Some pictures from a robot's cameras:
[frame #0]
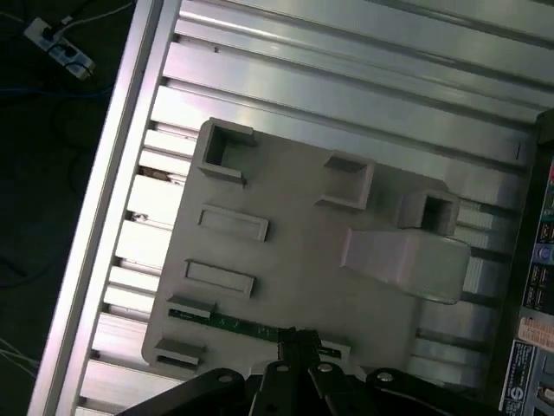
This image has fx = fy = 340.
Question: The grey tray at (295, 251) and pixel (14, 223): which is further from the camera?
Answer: pixel (14, 223)

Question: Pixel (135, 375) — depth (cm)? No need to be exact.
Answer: 28

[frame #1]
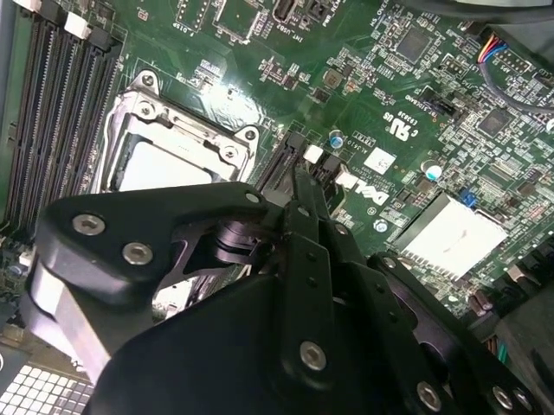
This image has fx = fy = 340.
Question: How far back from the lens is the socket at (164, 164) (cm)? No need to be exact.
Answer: 18

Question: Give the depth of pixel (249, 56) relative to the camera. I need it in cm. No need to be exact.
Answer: 16

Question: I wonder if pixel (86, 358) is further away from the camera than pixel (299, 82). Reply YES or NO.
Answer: NO

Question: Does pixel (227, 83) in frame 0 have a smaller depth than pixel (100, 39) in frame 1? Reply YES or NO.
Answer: NO

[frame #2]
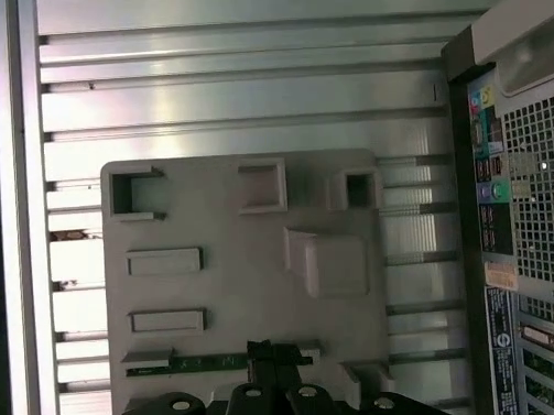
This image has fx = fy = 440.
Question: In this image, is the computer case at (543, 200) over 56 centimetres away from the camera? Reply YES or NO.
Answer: NO

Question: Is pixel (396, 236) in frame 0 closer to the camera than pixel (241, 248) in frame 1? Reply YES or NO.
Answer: NO

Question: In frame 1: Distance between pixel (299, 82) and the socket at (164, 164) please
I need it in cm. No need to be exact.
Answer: 8

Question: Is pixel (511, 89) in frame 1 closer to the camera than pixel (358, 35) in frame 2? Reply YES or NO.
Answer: YES

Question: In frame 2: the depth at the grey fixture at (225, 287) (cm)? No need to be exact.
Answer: 34

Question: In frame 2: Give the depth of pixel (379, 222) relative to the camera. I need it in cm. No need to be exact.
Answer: 36

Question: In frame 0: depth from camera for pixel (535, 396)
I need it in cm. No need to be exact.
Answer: 27

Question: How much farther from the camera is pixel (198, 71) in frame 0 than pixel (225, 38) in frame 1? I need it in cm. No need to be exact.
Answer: 14

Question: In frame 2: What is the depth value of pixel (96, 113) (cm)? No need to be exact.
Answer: 34

